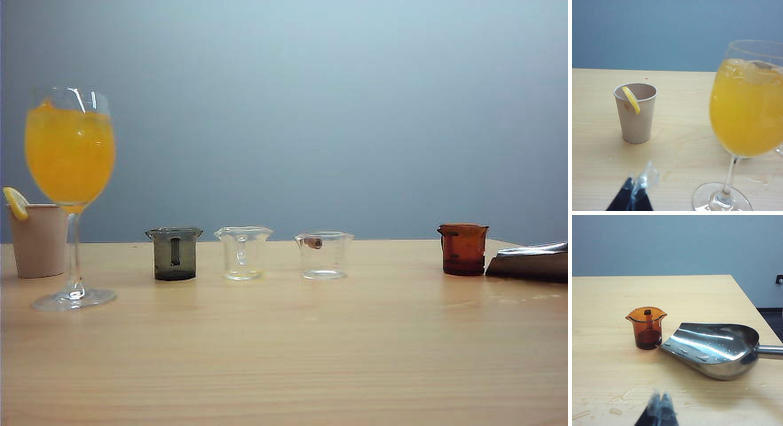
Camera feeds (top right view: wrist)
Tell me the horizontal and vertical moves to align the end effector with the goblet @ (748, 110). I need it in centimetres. right by 8.2; up by 0.2
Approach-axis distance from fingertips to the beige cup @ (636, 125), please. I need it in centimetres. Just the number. 21.2
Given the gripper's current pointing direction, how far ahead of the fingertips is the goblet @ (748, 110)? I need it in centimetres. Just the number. 6.9
